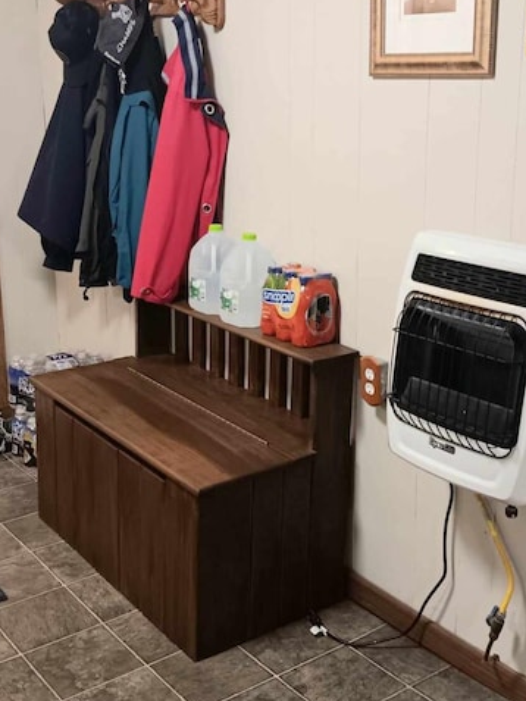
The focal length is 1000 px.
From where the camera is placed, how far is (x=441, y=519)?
260 cm

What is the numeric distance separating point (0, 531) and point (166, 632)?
88cm

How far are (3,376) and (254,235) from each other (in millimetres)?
1680

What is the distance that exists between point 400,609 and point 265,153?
1361mm

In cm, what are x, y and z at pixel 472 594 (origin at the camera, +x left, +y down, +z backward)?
(-53, 62, -255)

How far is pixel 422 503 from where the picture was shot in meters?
2.65

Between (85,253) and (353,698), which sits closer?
(353,698)

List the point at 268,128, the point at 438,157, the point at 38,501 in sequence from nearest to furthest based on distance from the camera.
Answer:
the point at 438,157 → the point at 268,128 → the point at 38,501

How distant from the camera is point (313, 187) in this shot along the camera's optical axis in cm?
280

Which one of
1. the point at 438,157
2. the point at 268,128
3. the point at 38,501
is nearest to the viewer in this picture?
the point at 438,157

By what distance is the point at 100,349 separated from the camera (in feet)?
13.2

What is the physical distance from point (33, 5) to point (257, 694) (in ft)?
9.15

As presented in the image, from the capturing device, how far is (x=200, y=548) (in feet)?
8.41

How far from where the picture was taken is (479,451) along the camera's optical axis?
218 centimetres

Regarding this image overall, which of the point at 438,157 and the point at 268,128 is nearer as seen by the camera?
the point at 438,157

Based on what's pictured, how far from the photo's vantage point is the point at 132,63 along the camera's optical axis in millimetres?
3295

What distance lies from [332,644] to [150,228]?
4.47 ft

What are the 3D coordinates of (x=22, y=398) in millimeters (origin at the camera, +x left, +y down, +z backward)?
(939, 189, -3955)

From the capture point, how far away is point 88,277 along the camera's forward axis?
3.58 meters

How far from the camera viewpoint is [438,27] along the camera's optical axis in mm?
2315

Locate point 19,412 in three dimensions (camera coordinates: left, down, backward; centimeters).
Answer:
(94, 24, -393)

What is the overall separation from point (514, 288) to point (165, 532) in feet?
3.82
